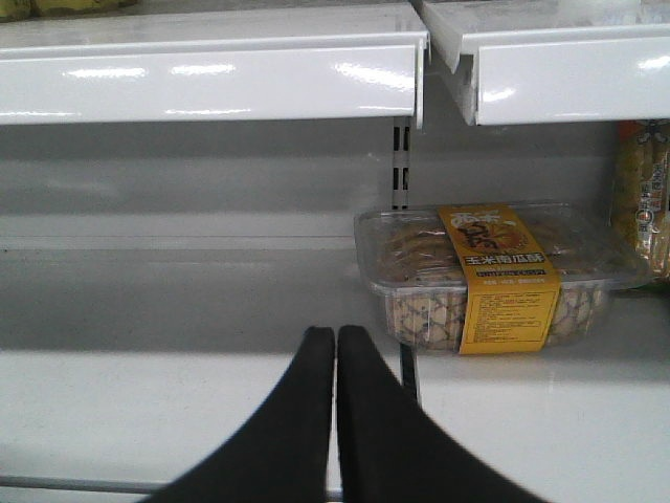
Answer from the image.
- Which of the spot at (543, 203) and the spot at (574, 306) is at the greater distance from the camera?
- Looks like the spot at (543, 203).
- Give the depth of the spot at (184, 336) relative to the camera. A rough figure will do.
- It's about 51 centimeters away.
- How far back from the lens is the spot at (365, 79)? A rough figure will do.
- The camera is 21 centimeters from the spot at (365, 79).
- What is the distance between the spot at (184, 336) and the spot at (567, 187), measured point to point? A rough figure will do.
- Estimated: 44 centimeters.
